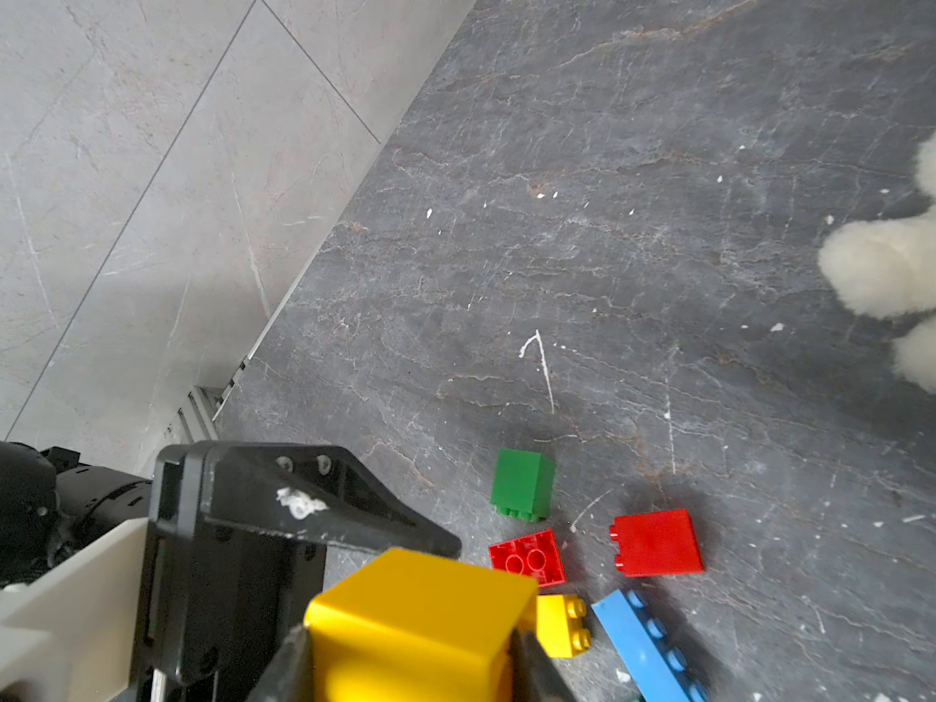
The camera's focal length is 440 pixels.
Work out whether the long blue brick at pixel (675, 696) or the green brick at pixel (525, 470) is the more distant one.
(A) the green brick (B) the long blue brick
A
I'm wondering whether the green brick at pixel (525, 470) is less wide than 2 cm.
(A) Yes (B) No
B
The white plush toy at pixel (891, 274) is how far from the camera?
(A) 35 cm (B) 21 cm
B
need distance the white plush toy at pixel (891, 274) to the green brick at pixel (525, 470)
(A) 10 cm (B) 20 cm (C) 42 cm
B
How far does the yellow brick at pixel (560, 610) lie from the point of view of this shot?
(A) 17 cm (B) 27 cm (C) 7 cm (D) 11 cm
B
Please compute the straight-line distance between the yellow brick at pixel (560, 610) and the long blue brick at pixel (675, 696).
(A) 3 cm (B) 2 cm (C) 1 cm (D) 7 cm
D
